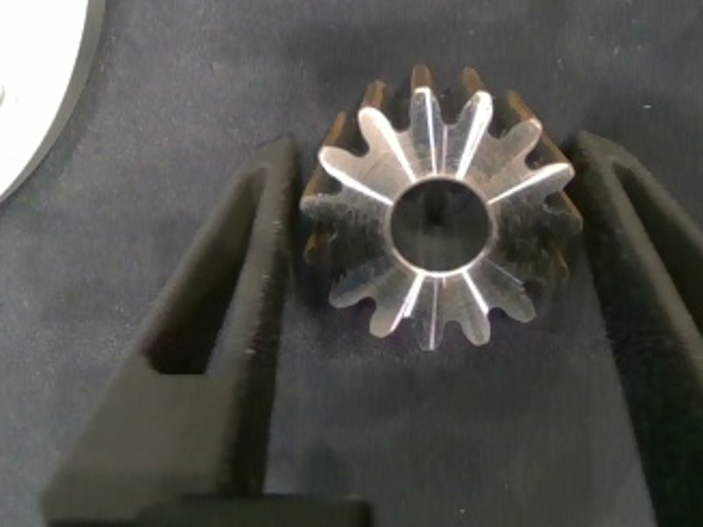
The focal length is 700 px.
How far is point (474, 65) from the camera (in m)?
0.12
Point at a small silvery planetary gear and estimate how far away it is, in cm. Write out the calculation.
Position in the image: (446, 226)
Endpoints: (326, 144), (551, 279)
Apparent size = sqrt((551 - 326)**2 + (279 - 144)**2) = 262 px
Actual size ~ 4.1 cm
Distance = focal length * actual size / apparent size = 700 * 4.1 / 262 = 11.0 cm
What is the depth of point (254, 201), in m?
0.10
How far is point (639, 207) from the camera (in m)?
0.10
